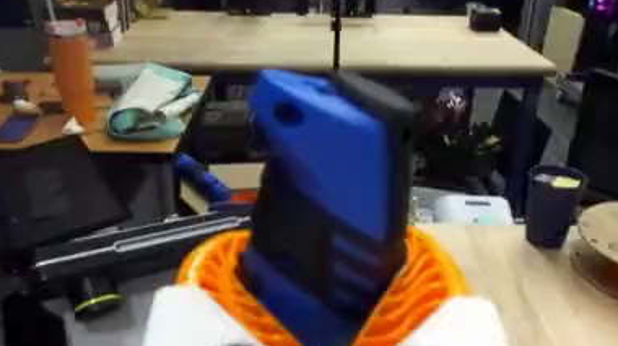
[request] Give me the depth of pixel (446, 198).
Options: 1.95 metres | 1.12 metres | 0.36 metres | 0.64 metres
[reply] 1.12 metres
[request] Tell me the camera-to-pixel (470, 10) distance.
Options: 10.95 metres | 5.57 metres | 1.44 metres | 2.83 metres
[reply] 2.83 metres
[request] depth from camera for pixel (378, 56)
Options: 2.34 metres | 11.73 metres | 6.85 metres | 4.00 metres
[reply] 2.34 metres
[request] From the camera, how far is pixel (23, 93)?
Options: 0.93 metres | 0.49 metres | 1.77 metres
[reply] 1.77 metres
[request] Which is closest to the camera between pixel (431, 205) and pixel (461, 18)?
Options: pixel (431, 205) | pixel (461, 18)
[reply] pixel (431, 205)
